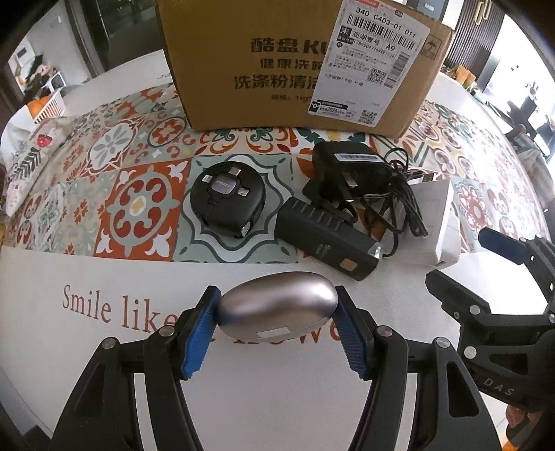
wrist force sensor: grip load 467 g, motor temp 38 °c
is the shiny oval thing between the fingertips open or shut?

it's shut.

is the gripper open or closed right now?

it's partly closed, with its fingers on either side of a shiny oval object.

Camera distance of pixel (306, 391)? In centimeters, please.

About 11.4 centimetres.

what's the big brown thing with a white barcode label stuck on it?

it's a cardboard box.

Depth reading at the silver egg-shaped case seen at (278, 307)? In centimeters, please.

It's about 8.9 centimetres away.

how far away is pixel (263, 315) from the camera in this shot
In centimeters, please.

Somewhere near 8.8 centimetres.

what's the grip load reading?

467 g

